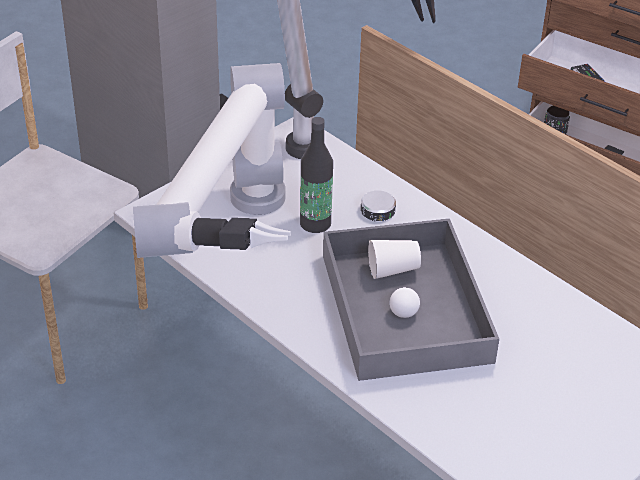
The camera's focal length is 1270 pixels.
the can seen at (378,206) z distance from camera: 10 ft
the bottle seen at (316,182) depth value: 10 ft
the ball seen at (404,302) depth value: 9 ft
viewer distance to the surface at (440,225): 10 ft
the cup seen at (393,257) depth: 9 ft
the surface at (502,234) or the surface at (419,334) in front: the surface at (419,334)
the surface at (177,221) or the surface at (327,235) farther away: the surface at (327,235)
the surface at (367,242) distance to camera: 10 ft
